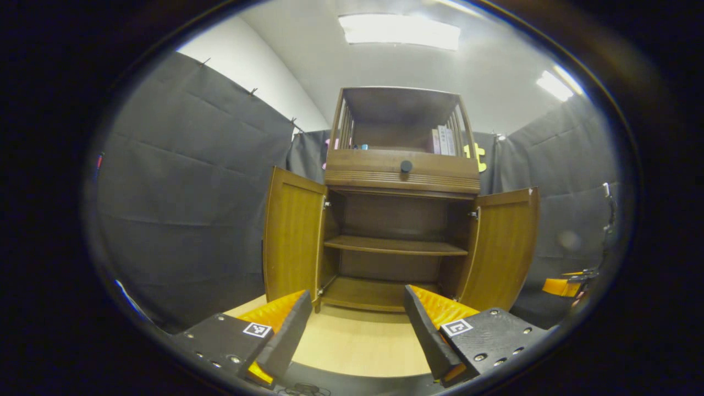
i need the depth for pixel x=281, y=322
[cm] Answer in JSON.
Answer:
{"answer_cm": 8.0}
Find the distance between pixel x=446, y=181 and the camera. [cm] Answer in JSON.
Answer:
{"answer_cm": 44.8}
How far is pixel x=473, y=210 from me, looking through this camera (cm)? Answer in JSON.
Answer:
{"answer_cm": 43.8}
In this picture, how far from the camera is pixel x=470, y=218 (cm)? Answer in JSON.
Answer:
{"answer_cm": 45.6}
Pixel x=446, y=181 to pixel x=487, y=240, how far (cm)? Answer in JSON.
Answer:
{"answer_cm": 22.3}
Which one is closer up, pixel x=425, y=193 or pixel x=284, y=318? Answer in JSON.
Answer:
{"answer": "pixel x=284, y=318"}
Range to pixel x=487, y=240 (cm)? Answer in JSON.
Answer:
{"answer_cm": 35.7}
